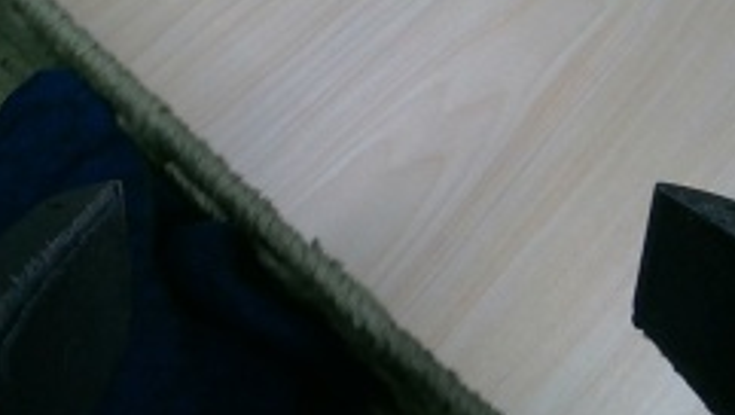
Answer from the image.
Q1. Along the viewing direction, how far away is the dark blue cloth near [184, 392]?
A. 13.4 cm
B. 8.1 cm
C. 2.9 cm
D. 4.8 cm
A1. A

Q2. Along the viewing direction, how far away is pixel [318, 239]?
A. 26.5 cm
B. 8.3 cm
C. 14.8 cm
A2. A

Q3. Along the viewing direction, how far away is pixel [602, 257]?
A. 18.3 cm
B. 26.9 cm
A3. B

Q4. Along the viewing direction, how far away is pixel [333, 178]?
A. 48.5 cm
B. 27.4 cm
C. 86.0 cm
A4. B

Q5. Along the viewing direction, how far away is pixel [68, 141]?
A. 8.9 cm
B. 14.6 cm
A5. B

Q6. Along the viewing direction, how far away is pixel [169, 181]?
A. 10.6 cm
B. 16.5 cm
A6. B

